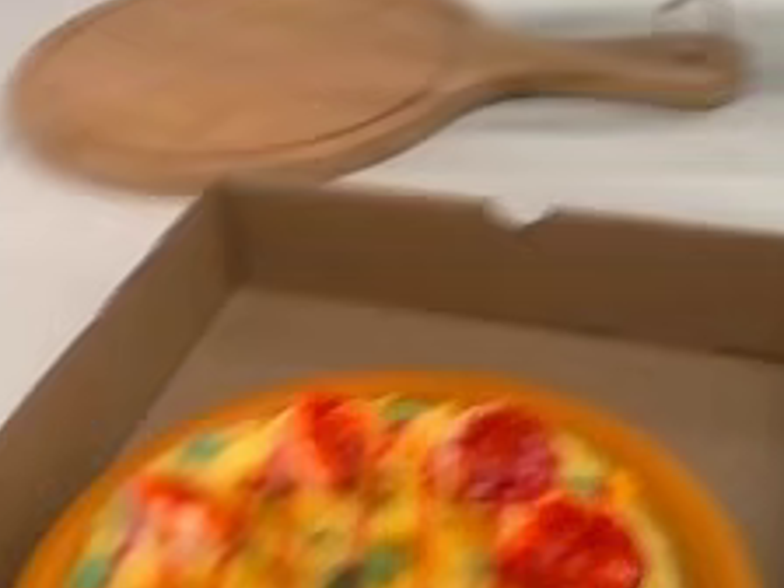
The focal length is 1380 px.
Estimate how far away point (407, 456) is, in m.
0.330
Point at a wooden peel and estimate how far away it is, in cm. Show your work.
Position in the image: (194, 82)
Endpoints: (11, 101), (606, 38)
Apparent span = √((606 - 11)² + (101 - 38)²) = 598 px
Actual span ≈ 23.7 cm
Depth = focal length · actual span / apparent span = 1380 · 23.7 / 598 = 54.7 cm
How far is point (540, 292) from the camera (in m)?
0.397
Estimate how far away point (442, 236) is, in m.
0.398
